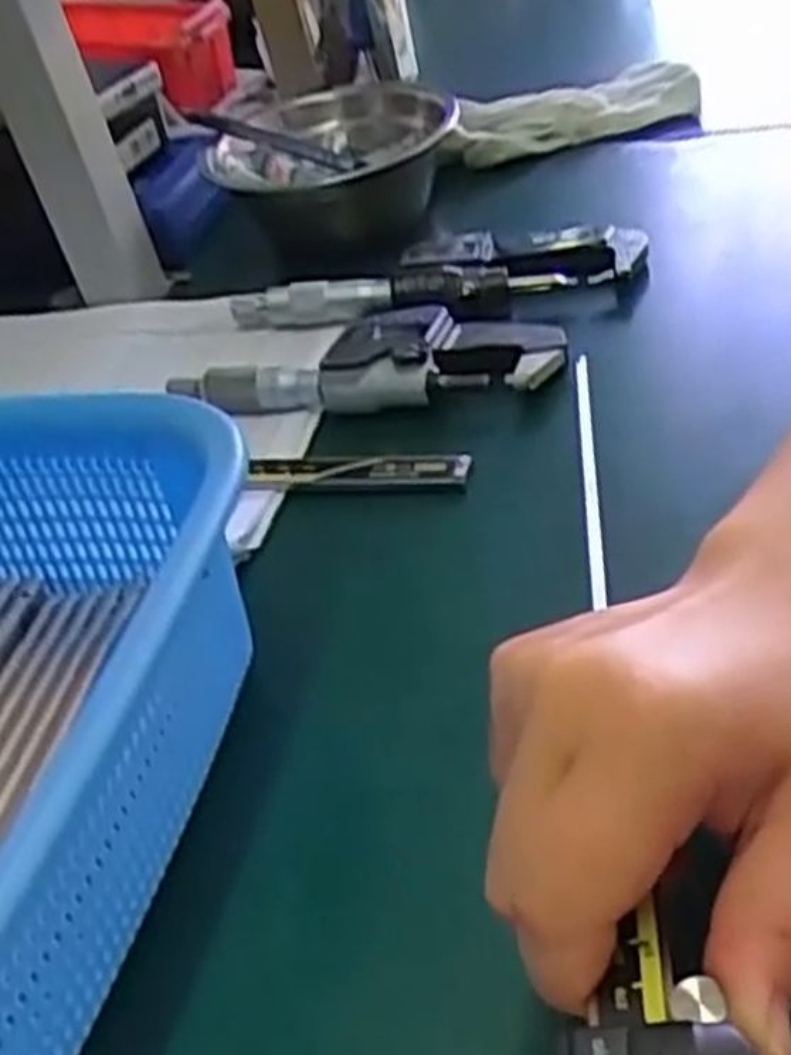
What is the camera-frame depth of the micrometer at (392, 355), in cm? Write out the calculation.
Opposite edges: (172, 392), (566, 335)
True size across the line of sight ≈ 16.4 cm
Size in the image = √((566 − 172)² + (392 − 335)²) = 398 px
Focal length ≈ 1120 px
Depth = focal length × true size ÷ size in the image = 1120 × 16.4 ÷ 398 = 46.2 cm
